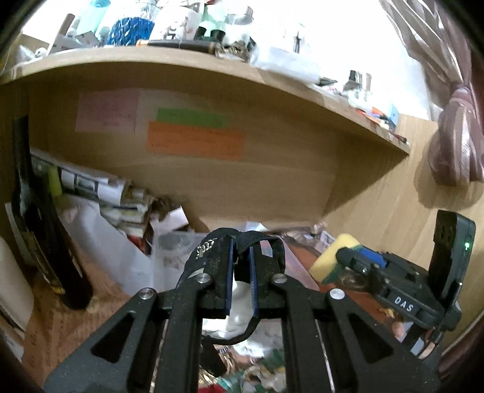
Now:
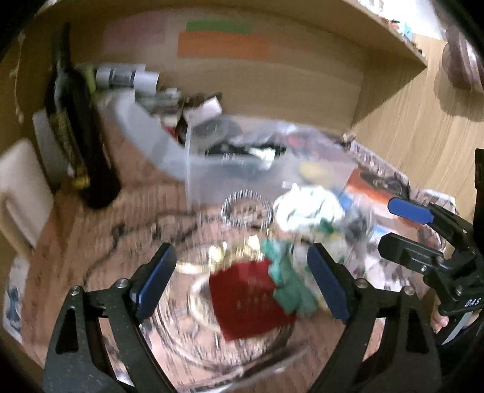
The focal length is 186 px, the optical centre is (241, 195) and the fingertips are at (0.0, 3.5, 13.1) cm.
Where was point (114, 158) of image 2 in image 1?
[84, 268]
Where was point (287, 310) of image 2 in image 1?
out of view
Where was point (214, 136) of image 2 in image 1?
[180, 248]
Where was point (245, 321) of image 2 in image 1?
out of view
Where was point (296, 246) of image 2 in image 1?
[245, 383]
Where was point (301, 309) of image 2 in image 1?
out of view
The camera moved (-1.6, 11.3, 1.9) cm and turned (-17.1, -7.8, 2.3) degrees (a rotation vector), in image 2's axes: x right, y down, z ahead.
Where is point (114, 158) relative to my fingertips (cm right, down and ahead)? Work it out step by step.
Same point in image 1: (84, 268)
Lens distortion: too large to triangulate
Estimated depth ~ 23.3 cm
Right of the camera ~ -19.5 cm
Down from the camera ~ -5.7 cm
Offset = (right, down, depth) - fingertips = (-19.5, -5.7, 23.3) - (0.0, 3.5, 13.1) = (-19.5, -9.2, 10.2) cm
Between the fingers? no
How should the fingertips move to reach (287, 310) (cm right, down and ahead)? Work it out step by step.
Same point in image 1: out of view, so can't triangulate
Estimated depth ~ 13.4 cm
Right of the camera ~ 3.9 cm
Down from the camera ~ 9.9 cm
Offset = (right, down, depth) - fingertips = (3.9, 9.9, 13.4) - (0.0, 3.5, 13.1) = (3.9, 6.4, 0.3) cm
Between the fingers? no
